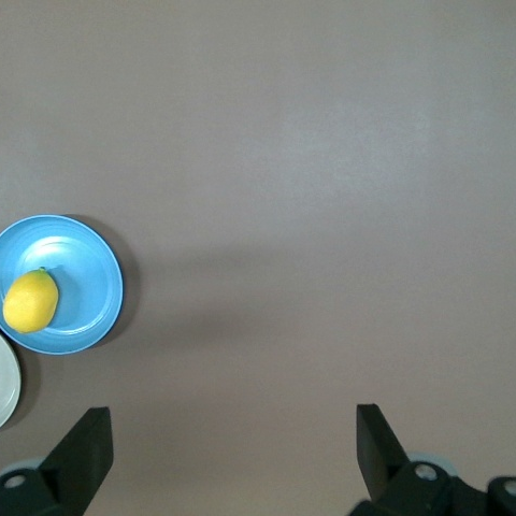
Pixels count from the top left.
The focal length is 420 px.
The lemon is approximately 61 millimetres in width.
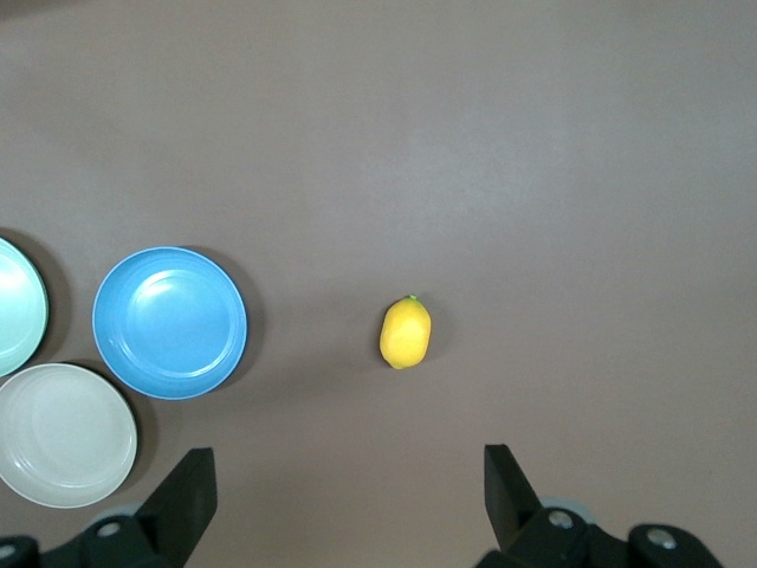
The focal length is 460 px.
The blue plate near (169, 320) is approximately 195 millimetres in width.
